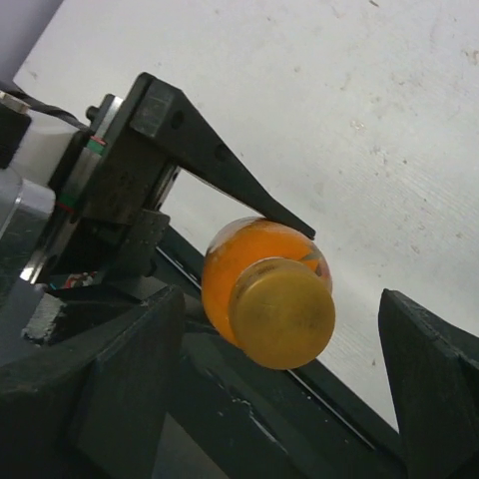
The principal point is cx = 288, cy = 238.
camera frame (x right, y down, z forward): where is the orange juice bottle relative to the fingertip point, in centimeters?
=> (-0.4, 0.6, 0.8)
